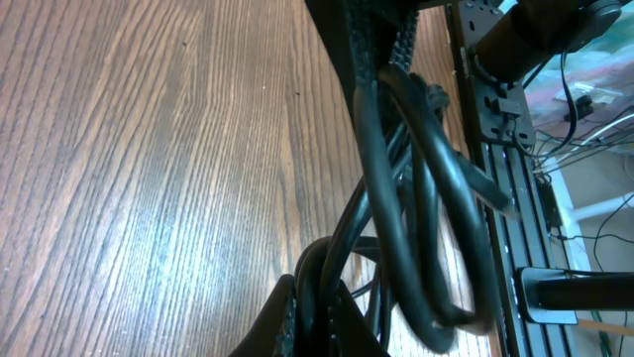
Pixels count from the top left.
Prompt: Compared with the spot at pixel [276, 333], is the spot at pixel [55, 22] closer to the camera? Yes or no?
Response: No.

Prompt: The spot at pixel [444, 23] — depth (centimeters)?
Response: 42.2cm.

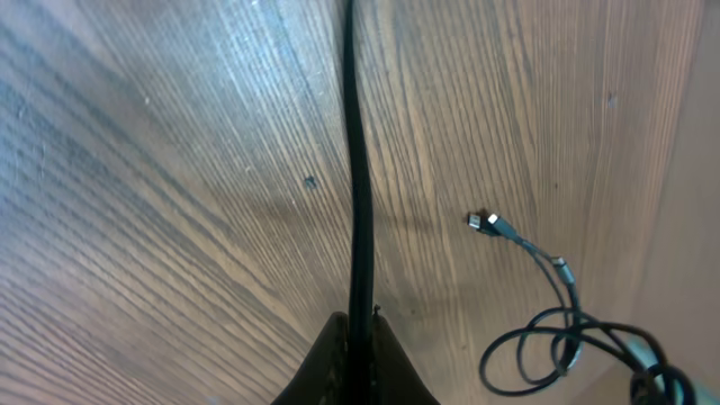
Prompt: Compared with the spot at pixel [608, 186], is the spot at pixel [93, 239] closer to the camera? Yes or no?
Response: Yes.

Prompt: The spot at pixel [77, 217] — depth (centimeters)?
Response: 20.7cm.

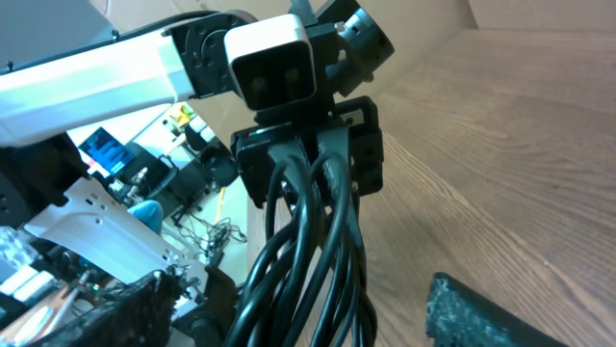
Prompt: Compared with the spot at pixel [226, 226], is the spot at pixel [486, 207] closer to the camera? Yes or no?
Response: Yes.

Prompt: The spot at pixel [97, 115] — depth (centimeters)?
Response: 26.4cm.

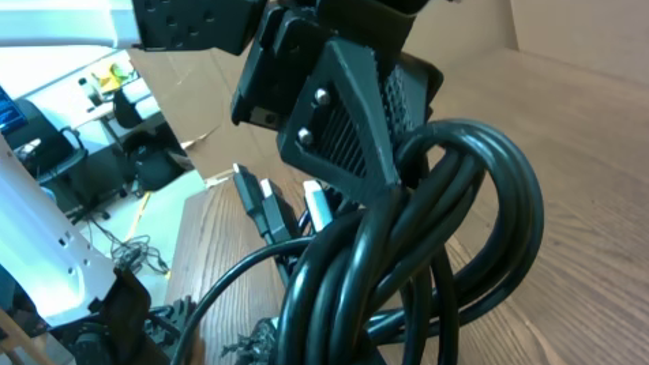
Prompt: Compared with the spot at pixel [405, 10], is the spot at pixel [331, 244] closer to the camera? Yes or no?
Response: Yes.

Prompt: The spot at pixel [363, 97] — depth (centimeters)?
Response: 17.5cm.

